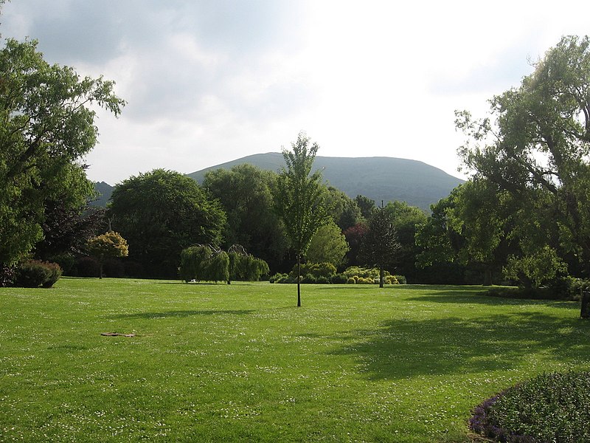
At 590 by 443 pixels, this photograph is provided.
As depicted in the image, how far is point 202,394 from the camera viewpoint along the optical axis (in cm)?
912

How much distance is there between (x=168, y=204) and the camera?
7612 centimetres

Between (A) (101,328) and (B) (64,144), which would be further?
(B) (64,144)

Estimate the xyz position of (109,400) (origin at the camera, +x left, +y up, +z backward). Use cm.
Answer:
(343, -331, -866)

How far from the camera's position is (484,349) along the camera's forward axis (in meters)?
15.2

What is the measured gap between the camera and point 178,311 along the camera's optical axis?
2328 cm

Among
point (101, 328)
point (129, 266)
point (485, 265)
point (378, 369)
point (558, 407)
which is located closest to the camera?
point (558, 407)

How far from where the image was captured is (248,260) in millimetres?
49375

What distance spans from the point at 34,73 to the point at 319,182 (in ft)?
59.6

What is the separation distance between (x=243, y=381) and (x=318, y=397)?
6.24 ft

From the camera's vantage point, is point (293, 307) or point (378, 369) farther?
point (293, 307)

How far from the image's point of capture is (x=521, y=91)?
27.2m

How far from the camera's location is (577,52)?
81.8ft

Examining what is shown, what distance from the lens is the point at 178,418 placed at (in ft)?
25.7

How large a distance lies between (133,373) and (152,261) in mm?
67821

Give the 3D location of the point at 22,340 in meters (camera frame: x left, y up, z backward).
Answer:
(8.32, -3.62, -14.31)

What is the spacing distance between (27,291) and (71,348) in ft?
62.6

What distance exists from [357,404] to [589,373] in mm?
5510

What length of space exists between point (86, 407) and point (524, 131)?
78.7 ft

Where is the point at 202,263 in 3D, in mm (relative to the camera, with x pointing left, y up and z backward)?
(9296, -4185, -47062)

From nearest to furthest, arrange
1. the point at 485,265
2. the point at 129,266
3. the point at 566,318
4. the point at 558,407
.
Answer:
the point at 558,407 < the point at 566,318 < the point at 485,265 < the point at 129,266

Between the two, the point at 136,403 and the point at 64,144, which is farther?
the point at 64,144

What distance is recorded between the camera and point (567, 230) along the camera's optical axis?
25.4 meters
